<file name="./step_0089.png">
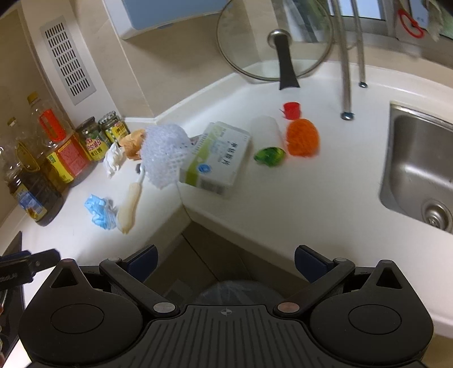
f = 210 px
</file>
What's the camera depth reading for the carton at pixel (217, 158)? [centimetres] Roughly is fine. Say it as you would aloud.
twenty-nine centimetres
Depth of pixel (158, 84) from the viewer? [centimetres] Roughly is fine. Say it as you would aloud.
forty-two centimetres
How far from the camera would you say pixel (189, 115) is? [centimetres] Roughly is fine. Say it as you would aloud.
fifty centimetres
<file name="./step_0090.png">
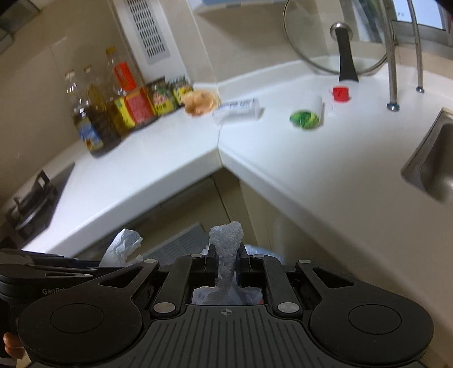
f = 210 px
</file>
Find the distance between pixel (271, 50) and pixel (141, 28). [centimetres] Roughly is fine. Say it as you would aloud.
forty-two centimetres
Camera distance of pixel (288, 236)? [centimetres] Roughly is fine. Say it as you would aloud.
thirty-two centimetres
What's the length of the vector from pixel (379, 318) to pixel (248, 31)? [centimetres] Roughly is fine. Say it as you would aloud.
sixty-two centimetres
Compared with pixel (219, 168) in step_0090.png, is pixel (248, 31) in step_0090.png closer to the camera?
no
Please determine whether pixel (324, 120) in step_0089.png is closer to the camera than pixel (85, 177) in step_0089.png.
yes
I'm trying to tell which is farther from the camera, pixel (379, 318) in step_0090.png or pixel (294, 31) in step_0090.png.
pixel (294, 31) in step_0090.png
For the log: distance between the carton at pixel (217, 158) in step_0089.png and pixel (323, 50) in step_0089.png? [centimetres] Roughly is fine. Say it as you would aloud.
fifty-three centimetres
